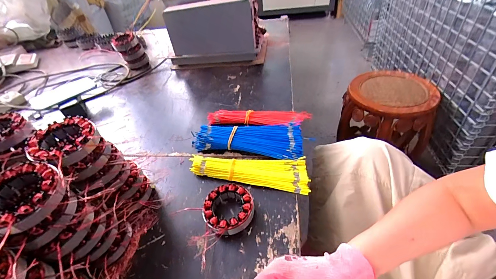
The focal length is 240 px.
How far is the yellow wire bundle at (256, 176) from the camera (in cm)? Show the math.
Opposite edges: (192, 172), (308, 176)
Real size: about 23.9 cm
Apparent size = sqrt((308 - 192)^2 + (176 - 172)^2) = 116 px
Distance from the camera = focal length * real size / apparent size = 240 * 23.9 / 116 = 49.4 cm
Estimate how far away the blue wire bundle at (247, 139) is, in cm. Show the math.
Opposite edges: (192, 141), (302, 141)
Real size: about 25.5 cm
Apparent size = 302 - 192 = 110 px
Distance from the camera = focal length * real size / apparent size = 240 * 25.5 / 110 = 55.6 cm
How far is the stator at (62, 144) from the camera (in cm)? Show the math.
Opposite edges: (27, 156), (95, 127)
Real size: about 11.0 cm
Apparent size = sqrt((95 - 27)^2 + (156 - 127)^2) = 74 px
Distance from the camera = focal length * real size / apparent size = 240 * 11.0 / 74 = 35.7 cm
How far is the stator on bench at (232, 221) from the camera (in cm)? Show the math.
Opposite edges: (202, 209), (254, 209)
Real size: about 9.3 cm
Apparent size = 254 - 202 = 52 px
Distance from the camera = focal length * real size / apparent size = 240 * 9.3 / 52 = 42.9 cm
